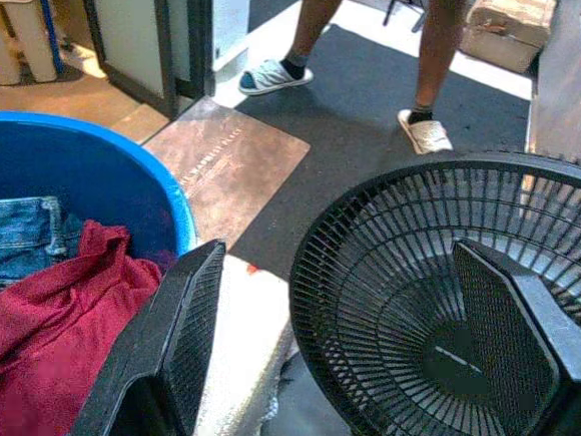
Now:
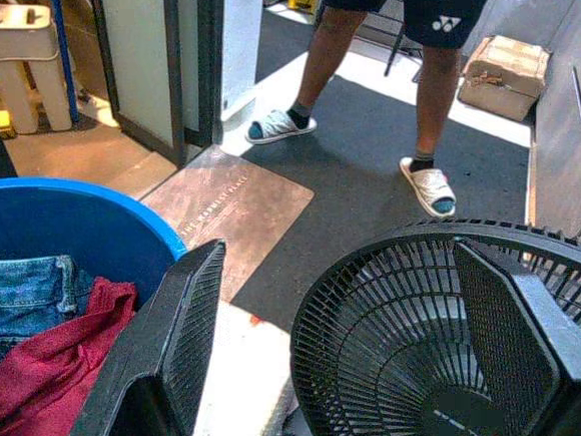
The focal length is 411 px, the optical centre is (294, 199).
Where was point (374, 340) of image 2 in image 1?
[375, 278]
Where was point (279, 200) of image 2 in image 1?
[275, 153]
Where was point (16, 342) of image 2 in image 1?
[5, 284]
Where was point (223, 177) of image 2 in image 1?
[217, 130]
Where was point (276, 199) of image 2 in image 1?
[272, 152]
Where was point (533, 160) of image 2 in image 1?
[534, 113]
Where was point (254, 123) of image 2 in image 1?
[247, 73]
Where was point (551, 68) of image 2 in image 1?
[557, 16]
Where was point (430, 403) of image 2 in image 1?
[431, 340]
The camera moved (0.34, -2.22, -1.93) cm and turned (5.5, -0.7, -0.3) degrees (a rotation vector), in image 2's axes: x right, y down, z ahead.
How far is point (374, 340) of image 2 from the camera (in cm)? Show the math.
Match in image 1: (375, 278)
Lens distortion: small
With the camera's turn undone = (375, 278) rotated by (-5.5, 0.7, 0.3) degrees = (382, 321)
Parallax in y = 321 - 340 = -19 px
Pixels from centre = 321 - 199 = 122 px
Depth = (focal length * move down - pixels from centre * move ahead) / parallax = (411 * (-2.22) - 122 * (-1.93)) / (-19) = (-912.42 - (-235.46)) / (-19) = -676.96 / (-19) = 35.6 cm
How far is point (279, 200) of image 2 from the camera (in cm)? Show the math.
Match in image 1: (275, 153)
Lens distortion: small
With the camera's turn undone = (275, 153) rotated by (-5.5, 0.7, 0.3) degrees = (280, 193)
Parallax in y = 193 - 200 = -7 px, too small to triangulate
Depth by eye ~ 117.3 cm
